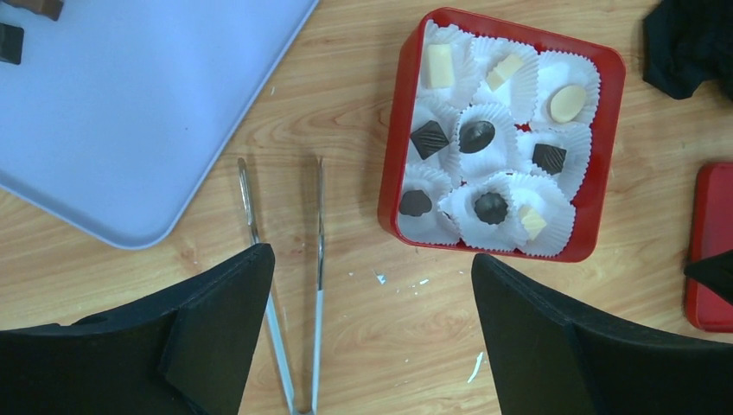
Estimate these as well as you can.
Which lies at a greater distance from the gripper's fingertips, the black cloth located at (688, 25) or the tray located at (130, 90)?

the black cloth

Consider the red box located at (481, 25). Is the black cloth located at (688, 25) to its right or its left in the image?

right

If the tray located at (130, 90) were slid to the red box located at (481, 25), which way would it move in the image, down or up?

up

